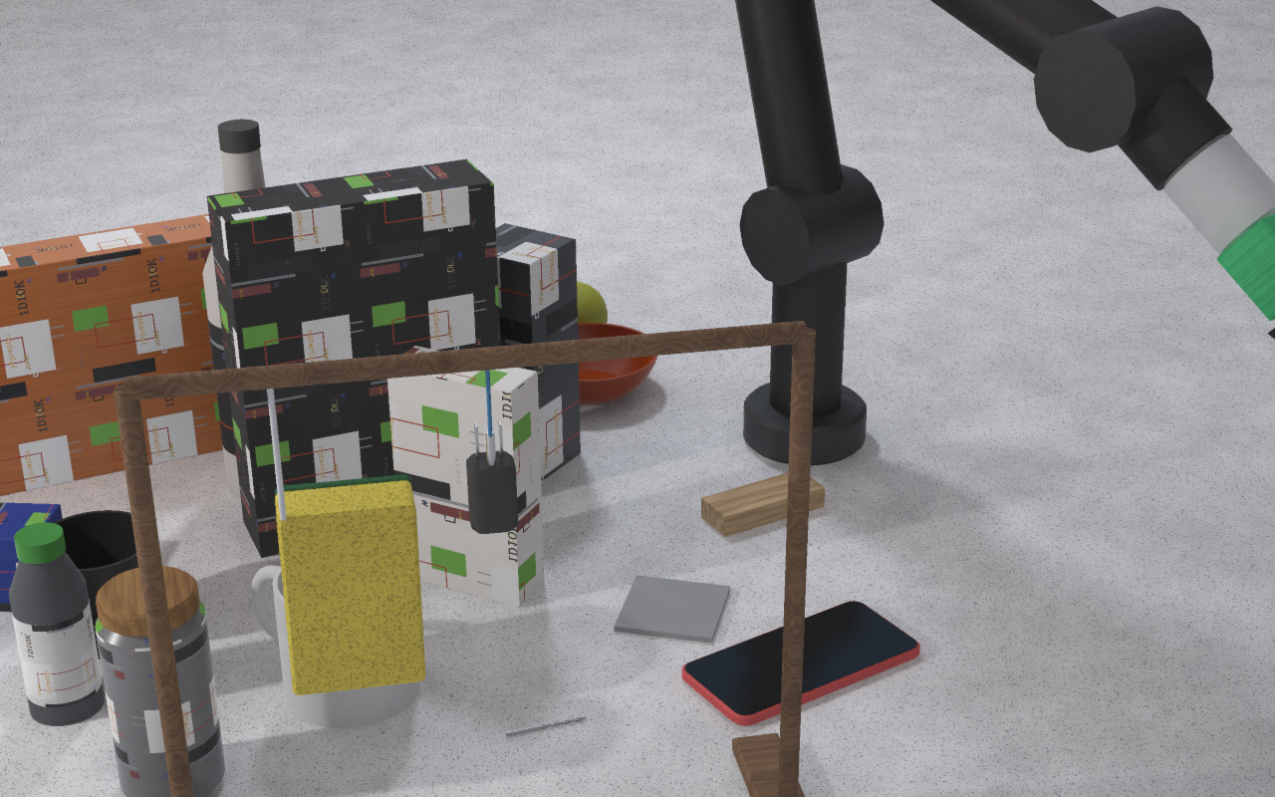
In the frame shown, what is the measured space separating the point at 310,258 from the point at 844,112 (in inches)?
47.57

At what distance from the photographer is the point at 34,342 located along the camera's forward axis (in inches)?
58.12

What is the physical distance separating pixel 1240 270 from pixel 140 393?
66.4cm

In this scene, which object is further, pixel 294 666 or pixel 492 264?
pixel 492 264

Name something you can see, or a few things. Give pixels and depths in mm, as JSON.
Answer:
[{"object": "plug", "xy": [492, 487], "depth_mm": 992}, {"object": "sponge", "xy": [352, 584], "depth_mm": 1007}]

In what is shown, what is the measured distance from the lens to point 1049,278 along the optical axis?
191.0 centimetres

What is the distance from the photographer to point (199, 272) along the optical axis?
1.51 metres

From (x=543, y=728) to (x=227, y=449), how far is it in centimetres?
41.3

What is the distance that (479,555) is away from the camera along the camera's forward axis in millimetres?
1357

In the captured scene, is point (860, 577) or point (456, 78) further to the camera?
point (456, 78)

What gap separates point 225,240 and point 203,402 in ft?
0.91

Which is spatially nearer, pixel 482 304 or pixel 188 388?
pixel 188 388

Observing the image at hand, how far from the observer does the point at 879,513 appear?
1.48 meters

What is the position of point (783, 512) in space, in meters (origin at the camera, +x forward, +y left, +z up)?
(1.471, -0.114, -0.089)

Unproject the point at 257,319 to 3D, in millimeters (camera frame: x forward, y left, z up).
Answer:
(1346, 271, 56)

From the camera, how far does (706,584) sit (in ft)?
4.53

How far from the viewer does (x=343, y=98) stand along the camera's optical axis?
8.136 feet

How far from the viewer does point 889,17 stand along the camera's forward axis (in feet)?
9.28
